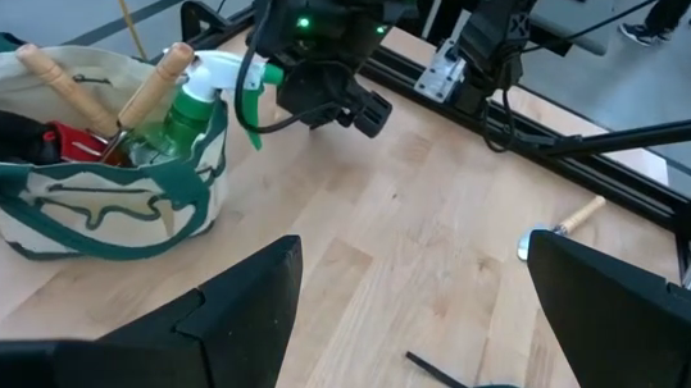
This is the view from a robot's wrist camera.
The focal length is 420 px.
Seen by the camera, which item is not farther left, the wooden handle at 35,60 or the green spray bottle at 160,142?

The green spray bottle.

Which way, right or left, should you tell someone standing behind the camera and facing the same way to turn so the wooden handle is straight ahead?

Left.

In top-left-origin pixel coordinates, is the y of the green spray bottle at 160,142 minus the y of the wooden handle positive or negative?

Positive.

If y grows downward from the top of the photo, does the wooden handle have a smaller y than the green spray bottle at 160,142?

Yes.

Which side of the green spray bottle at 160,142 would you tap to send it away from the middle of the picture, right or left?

Right.

